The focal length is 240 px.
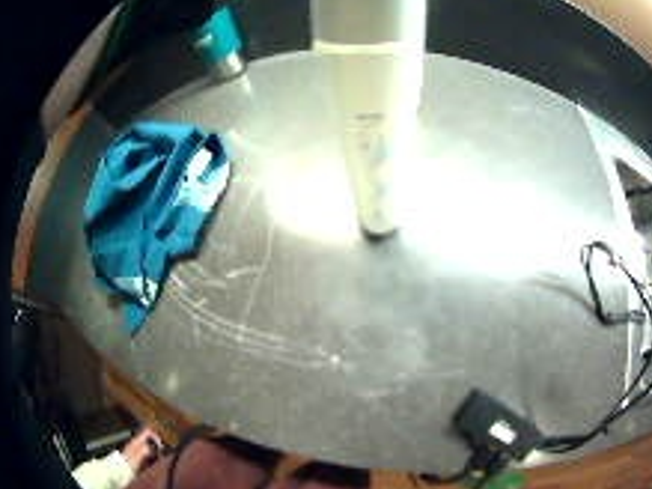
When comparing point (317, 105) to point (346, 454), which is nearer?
point (346, 454)

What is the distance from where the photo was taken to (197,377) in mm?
212

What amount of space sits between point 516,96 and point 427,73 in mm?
152

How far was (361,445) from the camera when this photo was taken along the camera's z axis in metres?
0.142

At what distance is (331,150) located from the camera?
0.270 metres

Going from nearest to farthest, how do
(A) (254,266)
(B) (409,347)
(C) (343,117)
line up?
(C) (343,117), (B) (409,347), (A) (254,266)

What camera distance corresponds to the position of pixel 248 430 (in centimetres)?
17.2

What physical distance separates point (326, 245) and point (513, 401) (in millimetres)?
213

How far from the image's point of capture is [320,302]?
210 millimetres

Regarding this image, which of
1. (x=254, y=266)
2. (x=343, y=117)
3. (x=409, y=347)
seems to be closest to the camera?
(x=343, y=117)

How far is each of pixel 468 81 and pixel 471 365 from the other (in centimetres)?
40.3

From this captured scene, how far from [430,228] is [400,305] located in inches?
3.10

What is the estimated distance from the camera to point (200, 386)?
0.207 meters

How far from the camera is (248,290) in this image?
23.4 centimetres

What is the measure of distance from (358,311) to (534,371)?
0.160m

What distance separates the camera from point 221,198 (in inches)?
11.39

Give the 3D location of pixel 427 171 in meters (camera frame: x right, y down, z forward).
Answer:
(0.103, -0.080, 0.237)

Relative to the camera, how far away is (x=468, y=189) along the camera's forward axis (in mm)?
219

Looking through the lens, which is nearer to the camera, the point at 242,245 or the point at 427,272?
the point at 427,272

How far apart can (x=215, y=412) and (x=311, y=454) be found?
0.105 metres

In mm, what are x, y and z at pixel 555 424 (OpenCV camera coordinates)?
(178, 143, 94)

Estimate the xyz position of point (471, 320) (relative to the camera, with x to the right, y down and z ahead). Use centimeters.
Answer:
(11.6, 6.0, 16.5)

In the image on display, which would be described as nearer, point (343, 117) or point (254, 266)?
point (343, 117)
